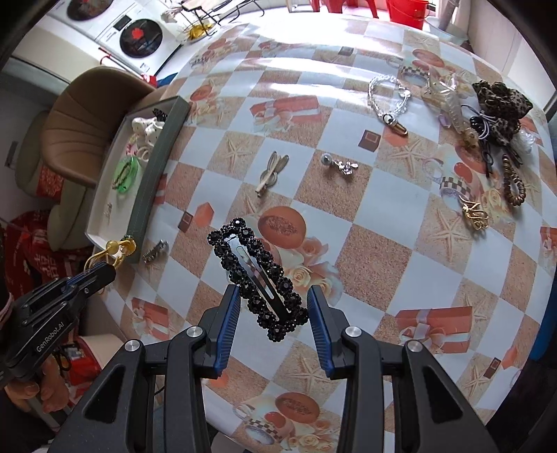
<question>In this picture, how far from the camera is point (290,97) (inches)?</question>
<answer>9.5 in</answer>
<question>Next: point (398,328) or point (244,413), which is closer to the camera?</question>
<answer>point (398,328)</answer>
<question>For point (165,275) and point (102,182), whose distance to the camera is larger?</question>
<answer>point (102,182)</answer>
